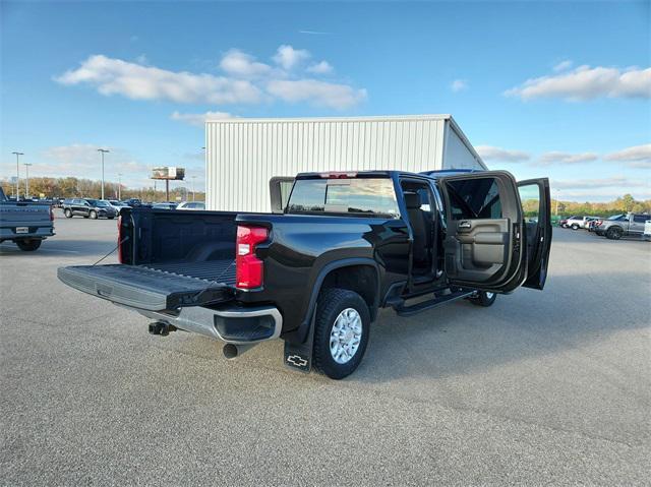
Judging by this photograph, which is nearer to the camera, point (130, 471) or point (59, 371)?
point (130, 471)

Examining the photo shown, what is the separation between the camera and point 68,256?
11078mm

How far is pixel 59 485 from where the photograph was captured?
2.28 metres

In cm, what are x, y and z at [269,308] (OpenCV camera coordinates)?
(-41, 48, 298)

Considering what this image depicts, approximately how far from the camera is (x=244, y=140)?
734 inches

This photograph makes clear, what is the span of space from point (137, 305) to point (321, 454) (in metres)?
1.66

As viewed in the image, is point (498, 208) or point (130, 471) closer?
point (130, 471)

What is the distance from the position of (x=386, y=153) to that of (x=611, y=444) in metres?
14.4

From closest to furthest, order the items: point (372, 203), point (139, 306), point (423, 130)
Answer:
1. point (139, 306)
2. point (372, 203)
3. point (423, 130)

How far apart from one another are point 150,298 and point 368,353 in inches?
97.4

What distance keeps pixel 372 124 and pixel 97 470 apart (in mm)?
15650

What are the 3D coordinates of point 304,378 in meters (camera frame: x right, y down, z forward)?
(-0.19, 1.25, 3.77)

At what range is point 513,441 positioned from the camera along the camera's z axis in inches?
112

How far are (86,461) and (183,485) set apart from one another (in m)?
0.68

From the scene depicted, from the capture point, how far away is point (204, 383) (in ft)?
11.8

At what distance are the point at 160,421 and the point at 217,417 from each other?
400 millimetres

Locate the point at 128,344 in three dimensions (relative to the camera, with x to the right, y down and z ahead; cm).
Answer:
(-219, 112, 454)

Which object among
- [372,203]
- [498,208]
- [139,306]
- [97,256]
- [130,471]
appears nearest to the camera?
[130,471]

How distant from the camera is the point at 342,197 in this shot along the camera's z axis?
4.95 meters

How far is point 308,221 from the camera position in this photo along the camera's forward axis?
10.8 ft

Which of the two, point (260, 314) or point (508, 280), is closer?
point (260, 314)

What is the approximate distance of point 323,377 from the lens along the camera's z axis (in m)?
3.80

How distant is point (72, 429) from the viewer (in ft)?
9.23
